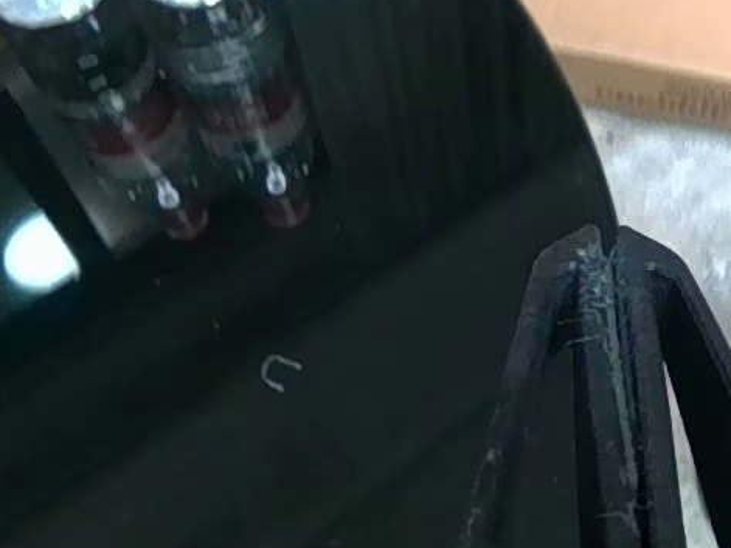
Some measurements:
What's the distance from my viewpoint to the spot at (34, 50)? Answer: Somewhere near 51.7 centimeters.
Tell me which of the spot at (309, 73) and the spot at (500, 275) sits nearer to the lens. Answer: Going with the spot at (500, 275).
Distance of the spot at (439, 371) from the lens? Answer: Somewhere near 38.2 centimeters.
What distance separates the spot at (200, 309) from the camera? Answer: Estimated at 41.7 centimeters.
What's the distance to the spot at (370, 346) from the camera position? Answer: 39.3 centimeters or so.
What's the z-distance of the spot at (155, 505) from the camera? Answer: Its depth is about 37.3 centimeters.
